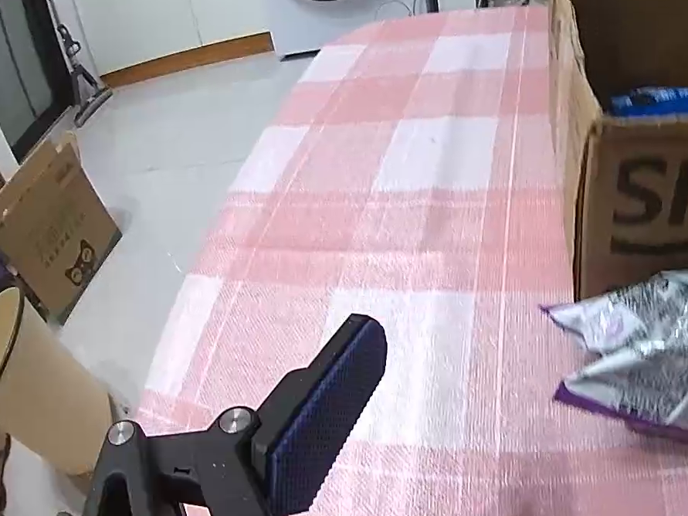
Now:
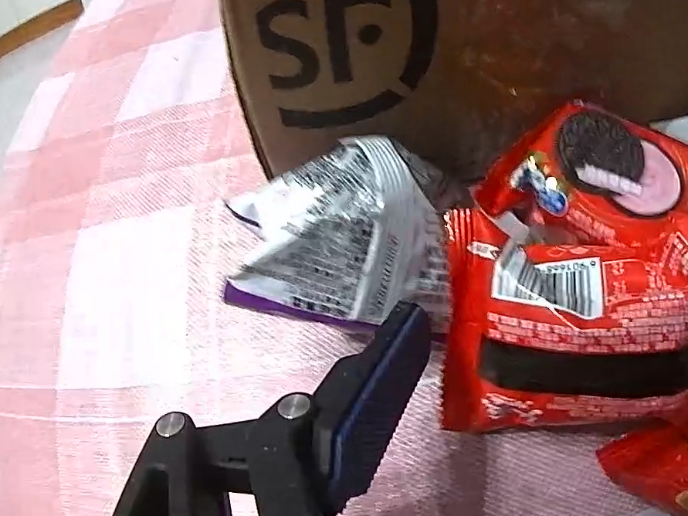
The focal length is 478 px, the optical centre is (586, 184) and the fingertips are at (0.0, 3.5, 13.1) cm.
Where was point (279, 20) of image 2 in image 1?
[639, 172]
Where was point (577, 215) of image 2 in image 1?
out of view
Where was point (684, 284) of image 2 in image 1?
out of view
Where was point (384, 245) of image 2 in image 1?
out of view
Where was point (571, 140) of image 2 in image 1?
out of view
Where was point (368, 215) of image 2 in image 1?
out of view
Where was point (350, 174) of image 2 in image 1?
[672, 304]
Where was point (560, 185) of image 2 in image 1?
out of view
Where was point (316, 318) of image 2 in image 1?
[625, 416]
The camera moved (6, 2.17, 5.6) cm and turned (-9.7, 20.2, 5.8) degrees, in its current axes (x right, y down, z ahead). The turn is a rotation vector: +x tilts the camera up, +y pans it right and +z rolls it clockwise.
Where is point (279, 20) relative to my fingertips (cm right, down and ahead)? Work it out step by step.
In image 1: (639, 172)
Lens distortion: too large to triangulate
Depth by eye ≈ 14.3 cm
Right of the camera ≈ -11.4 cm
Down from the camera ≈ -6.1 cm
Offset = (right, down, depth) - fingertips = (-11.4, -6.1, 14.3) - (0.0, 3.5, 13.1) = (-11.4, -9.6, 1.2) cm
Between the fingers? no
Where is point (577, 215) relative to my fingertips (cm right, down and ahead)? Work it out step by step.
In image 1: out of view, so can't triangulate
Depth by eye ≈ 19.0 cm
Right of the camera = (x - centre x) · depth / focal length = (577 - 586) · 19.0 / 478 = -0.4 cm
Down from the camera = (y - centre y) · depth / focal length = (215 - 184) · 19.0 / 478 = 1.2 cm
Offset = (right, down, depth) - fingertips = (-0.4, 1.2, 19.0) - (0.0, 3.5, 13.1) = (-0.4, -2.3, 5.9) cm
Between the fingers? no
